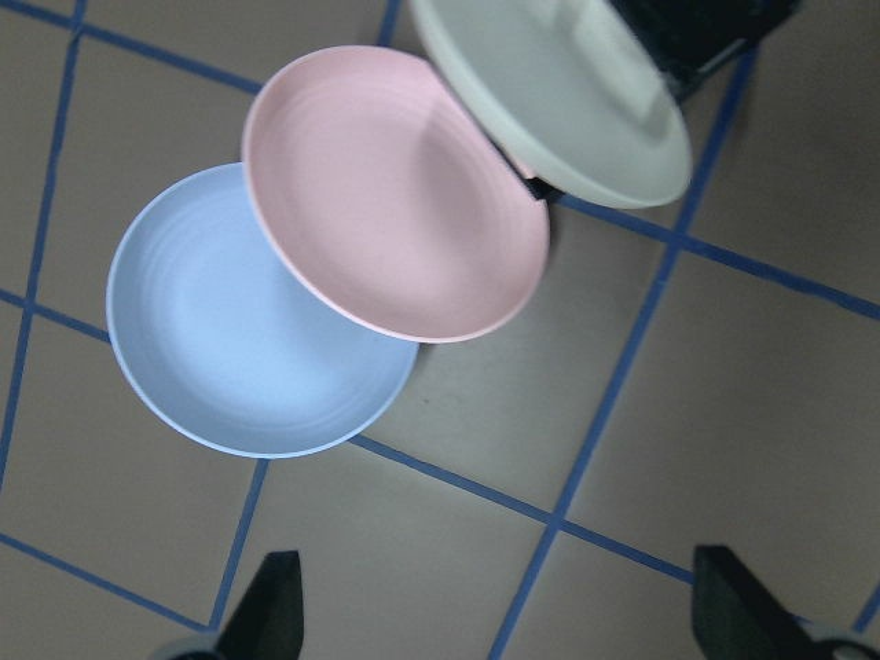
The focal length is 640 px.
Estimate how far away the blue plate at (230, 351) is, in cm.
42.9
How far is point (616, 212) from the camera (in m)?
0.46
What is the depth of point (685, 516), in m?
0.49
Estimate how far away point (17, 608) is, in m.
0.61
